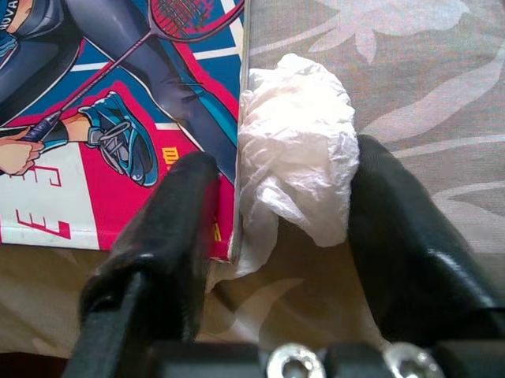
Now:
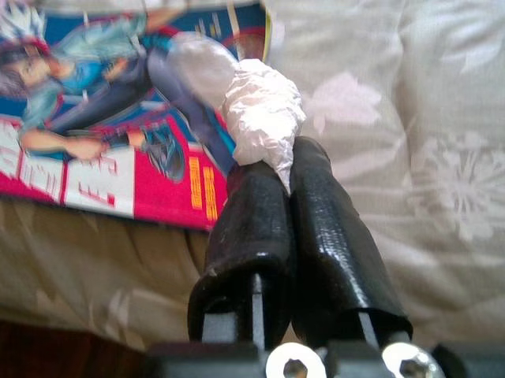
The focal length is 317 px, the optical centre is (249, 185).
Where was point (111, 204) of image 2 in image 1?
[66, 235]
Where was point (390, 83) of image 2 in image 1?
out of view
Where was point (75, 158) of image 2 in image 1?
[2, 174]
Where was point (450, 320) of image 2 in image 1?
out of view
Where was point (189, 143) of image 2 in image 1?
[158, 124]
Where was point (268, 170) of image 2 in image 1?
moved
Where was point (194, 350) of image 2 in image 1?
on the gripper
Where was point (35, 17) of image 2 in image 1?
out of view
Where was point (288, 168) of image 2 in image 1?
moved
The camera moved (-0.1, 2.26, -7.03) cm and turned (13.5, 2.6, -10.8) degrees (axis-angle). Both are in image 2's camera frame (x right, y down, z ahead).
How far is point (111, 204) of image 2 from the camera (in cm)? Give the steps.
Match in image 1: (66, 235)
Lens distortion: small
With the camera's turn undone = (66, 235) rotated by (-13.5, -2.6, 10.8) degrees = (21, 277)
Disparity in x = 21 - 111 = -90 px
Pixels from centre = 21 - 249 = -228 px
Depth = (focal length × move right - pixels from centre × move ahead) / disparity = (317 × (-0.1) - (-228) × (-7.03)) / (-90) = (-31.7 - 1602.84) / (-90) = -1634.54 / (-90) = 18.2 cm
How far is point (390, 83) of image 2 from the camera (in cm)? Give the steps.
Match in image 1: out of view, so can't triangulate
Depth ≈ 20.4 cm
